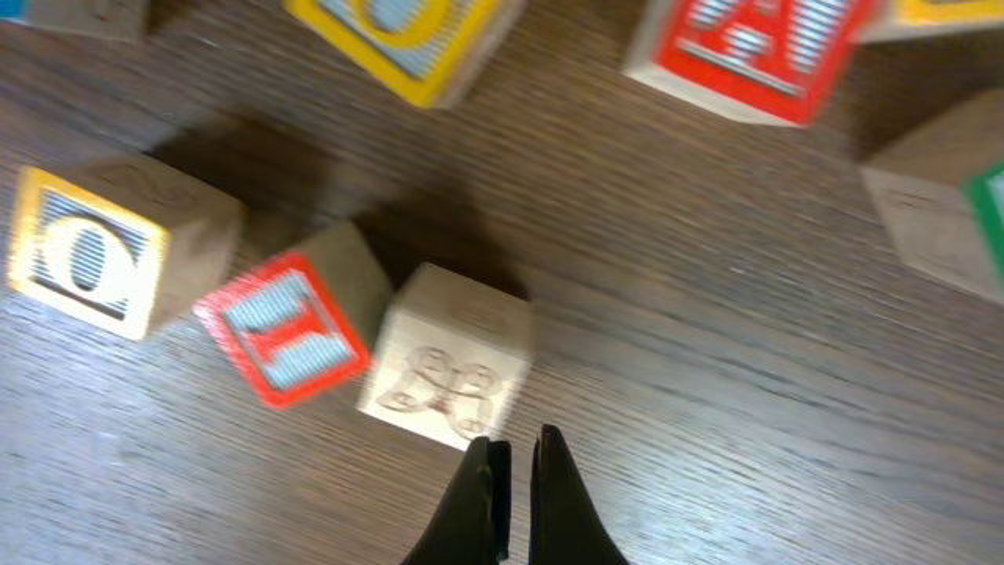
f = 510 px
Q1. With fingers that open to 0.02m, is the red-faced cube at [294, 316] narrow enough for the gripper to close around it? Write 1 for yes and 0 for no.
A1. 0

Q2. Horizontal position check: is the yellow-faced cube at [127, 229] right or left of the red-faced cube at [294, 316] in the image?
A2. left

Q3. Image-space vertical direction needed to move the yellow-faced cube at [127, 229] onto the red-faced cube at [294, 316]: up or down?
A3. down

